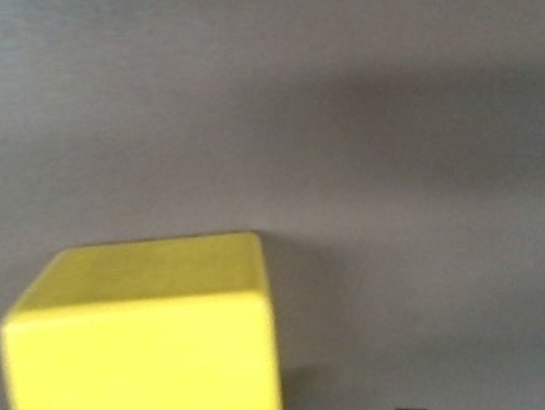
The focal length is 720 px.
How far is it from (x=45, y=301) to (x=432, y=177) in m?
0.095

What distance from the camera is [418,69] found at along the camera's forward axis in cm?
17.1

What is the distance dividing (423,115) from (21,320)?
0.102 metres

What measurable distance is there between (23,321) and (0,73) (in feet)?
0.219

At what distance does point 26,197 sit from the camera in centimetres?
17.1

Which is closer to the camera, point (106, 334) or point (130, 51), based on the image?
point (106, 334)

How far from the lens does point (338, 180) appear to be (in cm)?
17.5

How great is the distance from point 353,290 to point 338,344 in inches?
0.57

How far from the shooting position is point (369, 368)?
0.185m

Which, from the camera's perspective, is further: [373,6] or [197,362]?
[373,6]

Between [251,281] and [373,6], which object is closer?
[251,281]

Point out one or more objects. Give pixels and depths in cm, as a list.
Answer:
- block (143, 386): 13.1 cm

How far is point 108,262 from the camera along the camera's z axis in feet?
0.523

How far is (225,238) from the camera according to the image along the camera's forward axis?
0.172m

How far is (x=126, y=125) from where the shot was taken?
0.170 meters

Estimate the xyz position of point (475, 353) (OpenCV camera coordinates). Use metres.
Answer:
(0.051, 0.037, 0.186)

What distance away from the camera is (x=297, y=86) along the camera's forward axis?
0.170m

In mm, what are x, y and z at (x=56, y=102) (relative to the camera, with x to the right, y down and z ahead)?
(-52, -24, 167)
